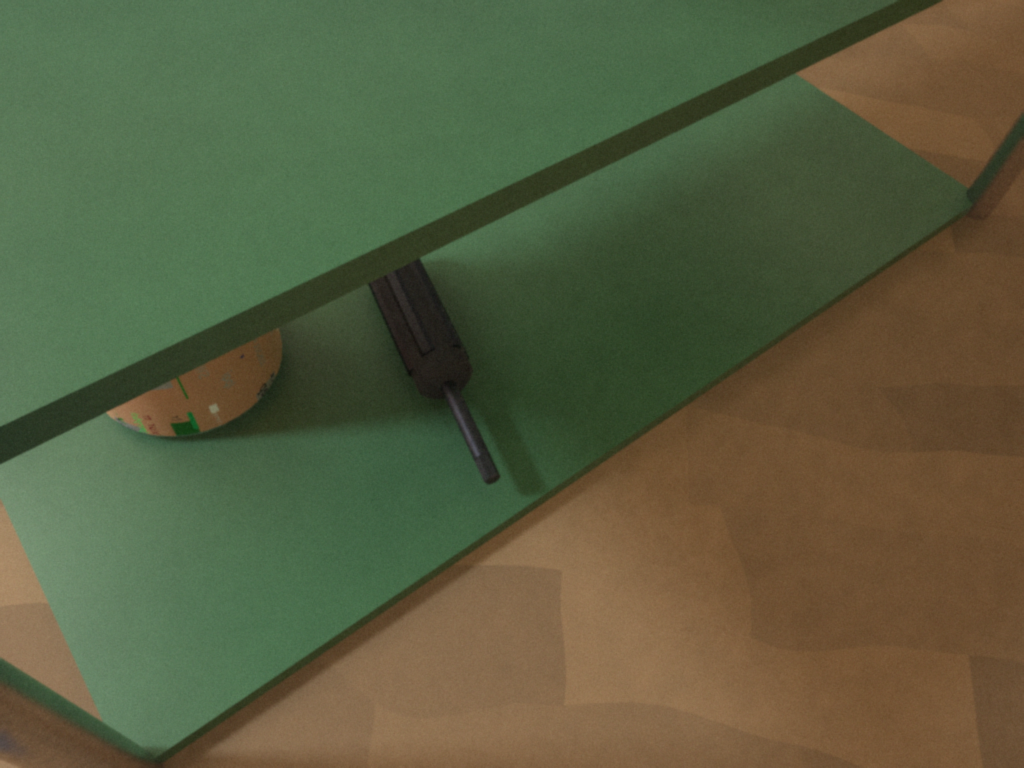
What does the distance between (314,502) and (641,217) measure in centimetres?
21.0

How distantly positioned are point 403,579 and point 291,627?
0.04m

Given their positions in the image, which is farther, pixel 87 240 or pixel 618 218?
pixel 618 218

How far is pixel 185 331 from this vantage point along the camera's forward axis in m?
0.13

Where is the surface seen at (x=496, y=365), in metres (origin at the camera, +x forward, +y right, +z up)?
(0.338, -0.007, 0.008)

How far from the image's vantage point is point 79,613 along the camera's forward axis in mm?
269

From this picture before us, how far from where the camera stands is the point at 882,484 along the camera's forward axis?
324 millimetres

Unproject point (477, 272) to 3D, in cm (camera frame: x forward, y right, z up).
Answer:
(36.8, -1.6, 5.1)

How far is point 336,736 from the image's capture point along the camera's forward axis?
25.9 centimetres

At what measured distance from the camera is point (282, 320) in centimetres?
14.4

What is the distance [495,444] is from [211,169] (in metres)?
0.18

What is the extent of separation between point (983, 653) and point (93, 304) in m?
0.30

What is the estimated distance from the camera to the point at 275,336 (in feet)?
1.04

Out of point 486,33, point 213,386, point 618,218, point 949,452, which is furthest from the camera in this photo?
point 618,218

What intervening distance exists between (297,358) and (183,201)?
0.19 m

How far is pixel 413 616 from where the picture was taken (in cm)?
28.2

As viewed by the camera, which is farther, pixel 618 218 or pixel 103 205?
pixel 618 218

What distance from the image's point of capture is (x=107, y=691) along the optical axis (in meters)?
0.26

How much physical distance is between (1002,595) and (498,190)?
0.26 m

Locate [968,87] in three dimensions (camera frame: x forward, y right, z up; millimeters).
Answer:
(489, 279, 181)

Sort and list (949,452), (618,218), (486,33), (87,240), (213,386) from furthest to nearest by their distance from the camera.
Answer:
(618,218)
(949,452)
(213,386)
(486,33)
(87,240)

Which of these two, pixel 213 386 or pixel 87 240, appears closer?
pixel 87 240

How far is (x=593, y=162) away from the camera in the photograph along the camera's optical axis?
17.1 centimetres
